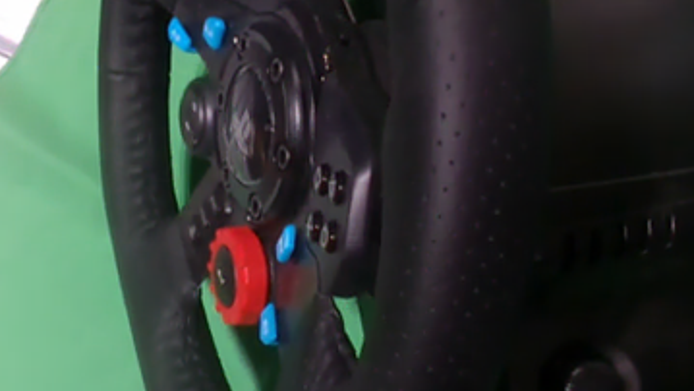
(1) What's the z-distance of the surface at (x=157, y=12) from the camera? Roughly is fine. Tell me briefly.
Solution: Looking through the camera, the surface at (x=157, y=12) is about 0.35 m away.
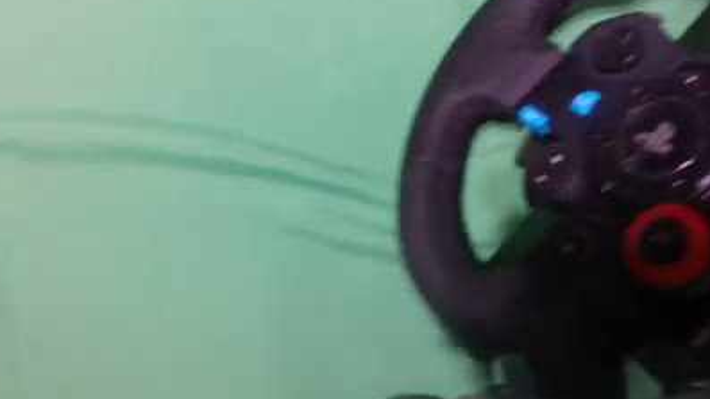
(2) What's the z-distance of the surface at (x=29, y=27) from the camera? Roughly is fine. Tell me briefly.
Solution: Looking through the camera, the surface at (x=29, y=27) is about 0.53 m away.
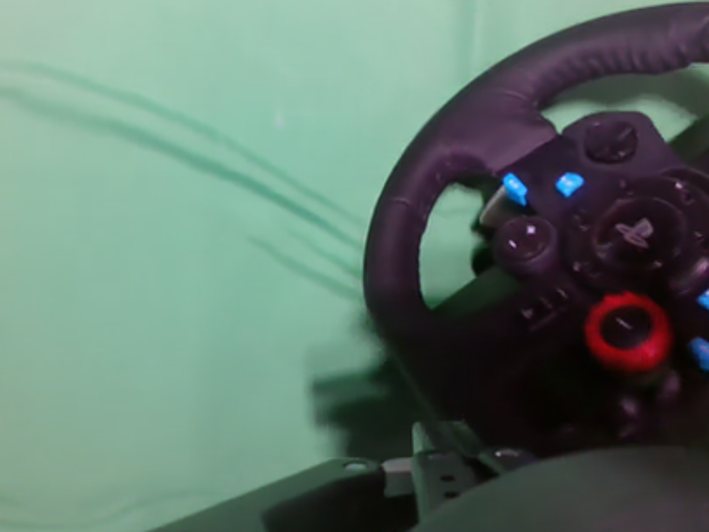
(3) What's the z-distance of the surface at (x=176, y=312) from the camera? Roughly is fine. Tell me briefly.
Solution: Looking through the camera, the surface at (x=176, y=312) is about 0.54 m away.
